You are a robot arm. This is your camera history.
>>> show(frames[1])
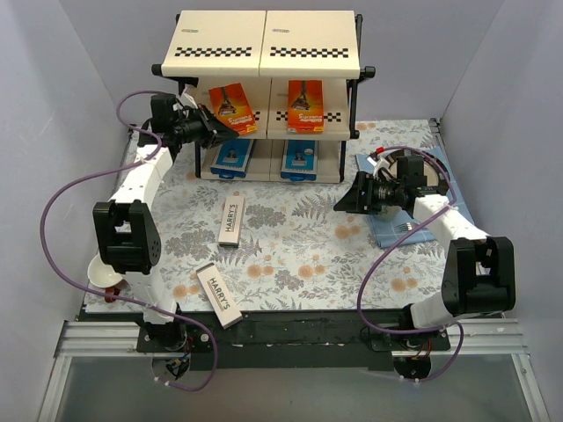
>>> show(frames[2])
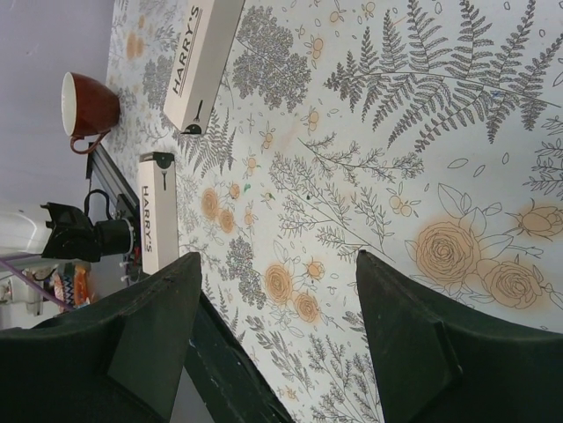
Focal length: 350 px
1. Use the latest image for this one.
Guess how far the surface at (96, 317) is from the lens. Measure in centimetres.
Around 7.7 centimetres
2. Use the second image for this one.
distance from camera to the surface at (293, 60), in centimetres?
Around 31.3 centimetres
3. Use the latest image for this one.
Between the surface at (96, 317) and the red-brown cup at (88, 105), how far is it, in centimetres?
Around 64.0 centimetres
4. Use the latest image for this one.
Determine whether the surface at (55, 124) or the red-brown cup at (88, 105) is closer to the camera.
The red-brown cup at (88, 105)
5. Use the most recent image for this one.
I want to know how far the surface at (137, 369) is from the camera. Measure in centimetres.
Around 8.4 centimetres
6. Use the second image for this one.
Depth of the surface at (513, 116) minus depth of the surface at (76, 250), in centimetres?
Around -34.5 centimetres
